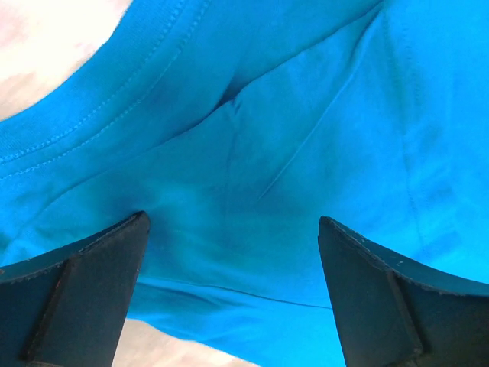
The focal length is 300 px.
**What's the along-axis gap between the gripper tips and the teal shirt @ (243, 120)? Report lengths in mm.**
around 27 mm

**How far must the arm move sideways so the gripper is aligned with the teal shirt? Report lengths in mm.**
right: 6 mm

